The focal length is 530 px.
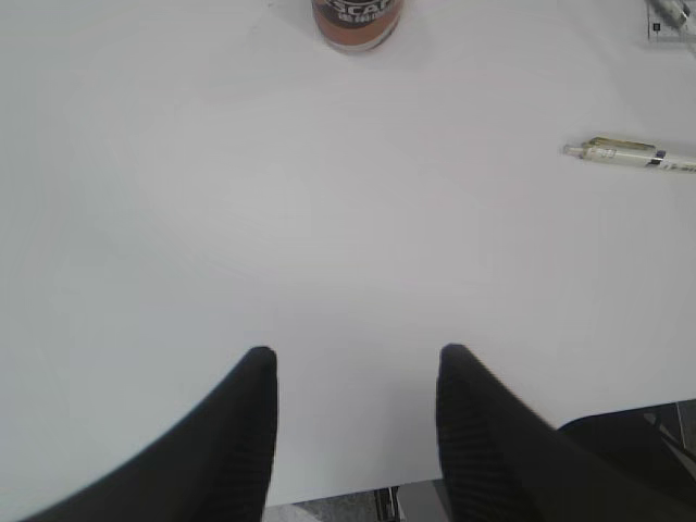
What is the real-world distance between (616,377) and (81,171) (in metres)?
0.38

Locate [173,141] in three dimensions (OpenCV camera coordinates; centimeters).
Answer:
(-11.6, -6.7, 35.6)

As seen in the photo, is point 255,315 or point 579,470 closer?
point 579,470

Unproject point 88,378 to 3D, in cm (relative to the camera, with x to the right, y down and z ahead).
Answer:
(-16.8, 8.7, 34.8)

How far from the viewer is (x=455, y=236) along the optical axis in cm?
35.5

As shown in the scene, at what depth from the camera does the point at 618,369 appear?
35.2cm

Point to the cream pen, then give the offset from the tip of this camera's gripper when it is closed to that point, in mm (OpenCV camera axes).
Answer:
[637,156], offset (184, -88, 228)

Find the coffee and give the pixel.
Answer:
(357,16)

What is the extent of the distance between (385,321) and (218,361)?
11.2cm

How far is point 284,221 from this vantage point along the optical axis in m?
0.35

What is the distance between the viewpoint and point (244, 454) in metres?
0.09

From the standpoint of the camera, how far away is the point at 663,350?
1.157ft

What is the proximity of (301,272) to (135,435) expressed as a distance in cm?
14.9

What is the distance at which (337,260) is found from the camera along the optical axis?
35.3 cm

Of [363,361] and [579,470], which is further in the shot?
[363,361]

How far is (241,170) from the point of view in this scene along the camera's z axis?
14.01 inches

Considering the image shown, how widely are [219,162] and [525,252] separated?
21.2cm

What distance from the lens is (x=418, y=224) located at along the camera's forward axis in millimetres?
355
